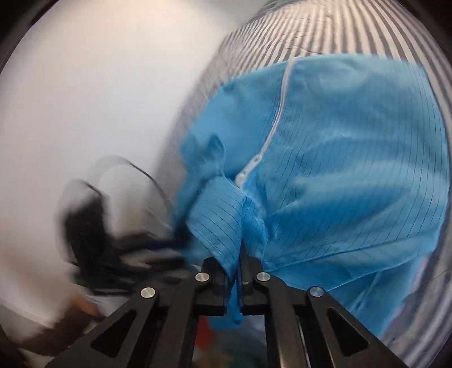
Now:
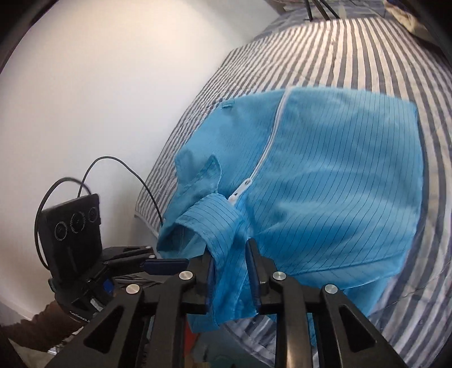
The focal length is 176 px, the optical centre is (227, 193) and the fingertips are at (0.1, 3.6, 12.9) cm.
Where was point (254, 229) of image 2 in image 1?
[266, 210]
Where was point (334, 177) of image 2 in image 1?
[354, 145]
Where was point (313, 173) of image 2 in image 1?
[330, 143]
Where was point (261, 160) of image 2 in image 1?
[270, 134]
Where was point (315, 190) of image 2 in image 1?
[335, 161]
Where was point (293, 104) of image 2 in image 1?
[299, 74]
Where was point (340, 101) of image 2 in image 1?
[349, 67]
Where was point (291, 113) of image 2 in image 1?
[298, 83]
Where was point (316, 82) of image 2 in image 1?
[319, 53]
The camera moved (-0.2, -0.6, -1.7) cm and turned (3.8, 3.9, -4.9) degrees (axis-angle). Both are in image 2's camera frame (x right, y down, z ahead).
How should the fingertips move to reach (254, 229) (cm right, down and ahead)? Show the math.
In image 1: (266, 210)
Lens distortion: small
With the camera's turn undone = (266, 210) rotated by (-3.8, -3.9, 4.9) degrees = (252, 224)
Parallax in y = 224 - 229 = -5 px, too small to triangulate
Depth ≈ 15.0 cm
Right of the camera = (x - centre x) · depth / focal length = (254 - 227) · 15.0 / 176 = 2.3 cm
Down from the camera = (y - centre y) · depth / focal length = (229 - 193) · 15.0 / 176 = 3.1 cm
Offset = (right, down, depth) - fingertips = (2.3, 3.1, 15.0) - (0.1, 3.6, 12.9) = (2.2, -0.5, 2.1) cm
Would closing now pinch that exact spot? no
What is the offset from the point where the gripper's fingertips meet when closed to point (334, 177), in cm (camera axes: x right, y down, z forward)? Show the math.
In image 1: (354, 145)
Lens distortion: too large to triangulate
Depth ≈ 11.1 cm
Right of the camera ≈ 7.8 cm
Down from the camera ≈ -1.2 cm
Offset = (right, down, depth) - fingertips = (7.8, -1.2, 11.1) - (0.1, 3.6, 12.9) = (7.7, -4.8, -1.8) cm
Would closing now pinch that exact spot? no
